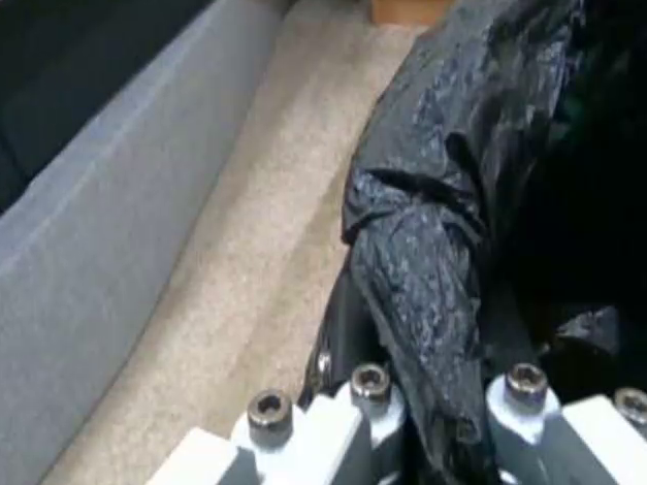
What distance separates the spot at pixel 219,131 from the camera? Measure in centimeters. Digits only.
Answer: 77.9
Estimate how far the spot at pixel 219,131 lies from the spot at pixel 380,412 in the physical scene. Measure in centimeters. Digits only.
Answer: 71.5
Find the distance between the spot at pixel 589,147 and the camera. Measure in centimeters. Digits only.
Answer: 15.9
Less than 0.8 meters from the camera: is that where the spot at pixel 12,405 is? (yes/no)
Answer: yes
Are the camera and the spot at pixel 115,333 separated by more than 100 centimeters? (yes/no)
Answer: no
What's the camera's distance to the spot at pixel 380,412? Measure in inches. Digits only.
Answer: 3.9
